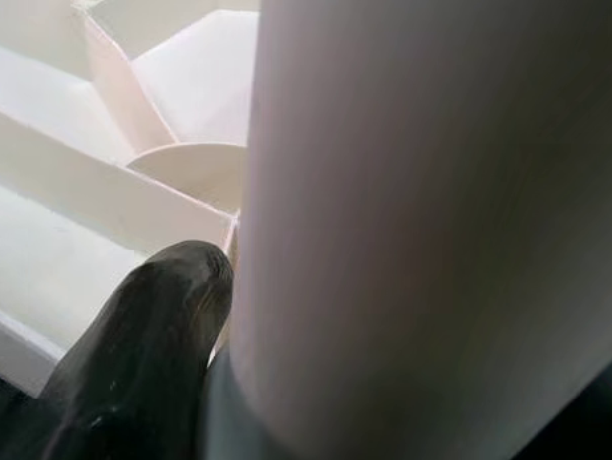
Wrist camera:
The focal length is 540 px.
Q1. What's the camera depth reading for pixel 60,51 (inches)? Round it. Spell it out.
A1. nine inches

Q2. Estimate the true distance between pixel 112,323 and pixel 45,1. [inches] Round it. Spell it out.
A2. eight inches

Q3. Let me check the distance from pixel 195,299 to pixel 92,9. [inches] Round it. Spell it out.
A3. seven inches

